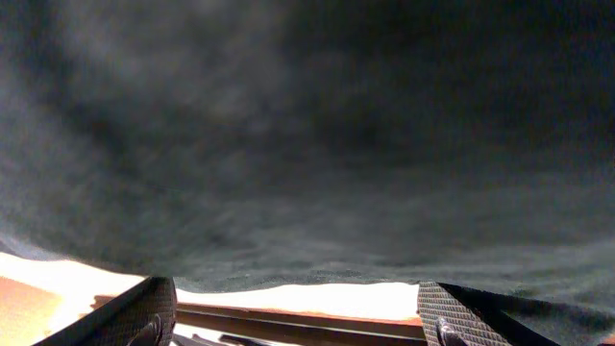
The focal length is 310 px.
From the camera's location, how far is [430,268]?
8.1 centimetres

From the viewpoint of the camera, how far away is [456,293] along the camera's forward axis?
77 millimetres

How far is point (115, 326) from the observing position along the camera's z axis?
0.210ft

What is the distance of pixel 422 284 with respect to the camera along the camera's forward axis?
0.10m

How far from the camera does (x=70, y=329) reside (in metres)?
0.06

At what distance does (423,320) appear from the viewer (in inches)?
3.69

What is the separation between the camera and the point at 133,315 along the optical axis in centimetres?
7.0

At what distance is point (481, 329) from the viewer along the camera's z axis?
0.212ft
